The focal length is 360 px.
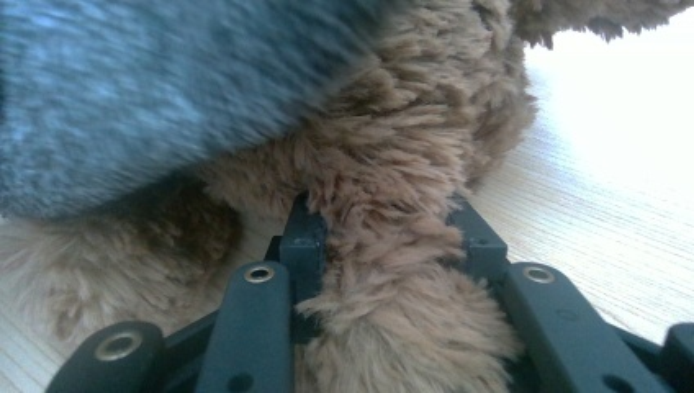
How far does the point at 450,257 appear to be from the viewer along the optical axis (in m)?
0.077

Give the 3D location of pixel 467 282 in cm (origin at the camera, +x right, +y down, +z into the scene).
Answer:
(2.6, 1.8, 7.6)

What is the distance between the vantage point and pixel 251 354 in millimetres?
51

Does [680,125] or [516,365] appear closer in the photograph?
[516,365]

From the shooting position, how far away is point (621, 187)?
14.8cm

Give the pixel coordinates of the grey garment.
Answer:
(148, 90)

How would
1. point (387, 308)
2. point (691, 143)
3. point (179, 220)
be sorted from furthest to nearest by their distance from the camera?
point (691, 143), point (179, 220), point (387, 308)

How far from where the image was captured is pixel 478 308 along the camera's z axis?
0.071 meters

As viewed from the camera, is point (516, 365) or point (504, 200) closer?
point (516, 365)

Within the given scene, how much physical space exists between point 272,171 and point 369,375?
0.181 ft

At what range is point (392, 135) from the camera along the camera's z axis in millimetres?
86

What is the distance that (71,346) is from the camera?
9.5 cm

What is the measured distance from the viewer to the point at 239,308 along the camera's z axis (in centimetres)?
6.0

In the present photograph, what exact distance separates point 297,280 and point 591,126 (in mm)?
168

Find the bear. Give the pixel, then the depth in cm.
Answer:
(385, 246), 7.8 cm

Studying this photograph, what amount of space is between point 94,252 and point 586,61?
0.249 metres

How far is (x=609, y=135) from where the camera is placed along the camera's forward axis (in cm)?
16.6

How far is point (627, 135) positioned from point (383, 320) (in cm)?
16.6

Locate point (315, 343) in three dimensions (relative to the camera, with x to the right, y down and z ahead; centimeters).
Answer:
(-0.6, 2.9, 7.1)
